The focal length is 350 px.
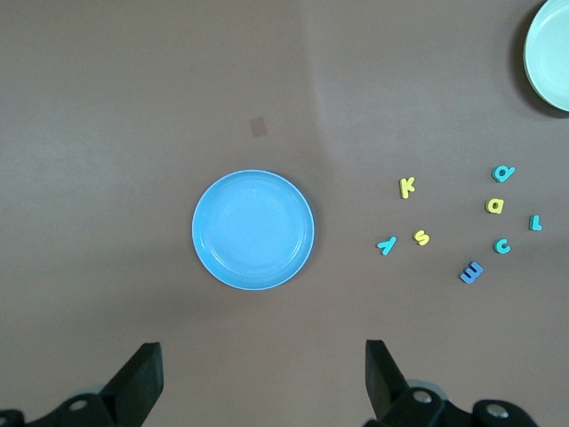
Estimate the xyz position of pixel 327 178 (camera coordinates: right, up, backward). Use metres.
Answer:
(0.067, 0.065, -0.575)

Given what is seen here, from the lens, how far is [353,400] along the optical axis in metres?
0.62

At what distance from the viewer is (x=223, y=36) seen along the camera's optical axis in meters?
0.55

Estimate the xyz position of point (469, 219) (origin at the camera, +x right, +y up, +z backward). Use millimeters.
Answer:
(312, -3, -586)

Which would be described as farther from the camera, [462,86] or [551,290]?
[551,290]

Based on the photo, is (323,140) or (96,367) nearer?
(323,140)

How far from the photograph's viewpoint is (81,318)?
597mm

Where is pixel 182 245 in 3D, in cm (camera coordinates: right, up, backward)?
(-17.7, -4.7, -58.4)

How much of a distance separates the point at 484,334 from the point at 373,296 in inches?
8.44

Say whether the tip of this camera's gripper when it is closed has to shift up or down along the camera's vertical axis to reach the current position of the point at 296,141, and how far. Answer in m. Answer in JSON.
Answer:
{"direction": "up", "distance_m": 0.186}

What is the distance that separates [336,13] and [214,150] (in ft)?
0.96

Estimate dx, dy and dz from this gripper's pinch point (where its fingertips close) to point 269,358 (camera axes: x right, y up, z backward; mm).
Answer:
(-21, -189, -446)

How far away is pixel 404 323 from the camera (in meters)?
0.61

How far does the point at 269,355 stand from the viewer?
610 mm

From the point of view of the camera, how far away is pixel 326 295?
598 mm

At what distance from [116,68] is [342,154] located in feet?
1.28

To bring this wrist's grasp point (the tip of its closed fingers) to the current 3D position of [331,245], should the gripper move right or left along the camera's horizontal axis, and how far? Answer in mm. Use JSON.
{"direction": "right", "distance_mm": 85}

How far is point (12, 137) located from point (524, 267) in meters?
0.89

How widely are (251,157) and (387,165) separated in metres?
0.23

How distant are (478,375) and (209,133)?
639 millimetres

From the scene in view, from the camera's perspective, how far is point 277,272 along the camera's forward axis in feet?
1.90

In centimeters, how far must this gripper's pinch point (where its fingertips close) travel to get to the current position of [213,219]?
42.6

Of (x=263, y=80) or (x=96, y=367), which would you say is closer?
(x=263, y=80)

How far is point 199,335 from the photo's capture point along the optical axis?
1.980 ft

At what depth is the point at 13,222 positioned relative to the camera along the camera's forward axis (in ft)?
1.89
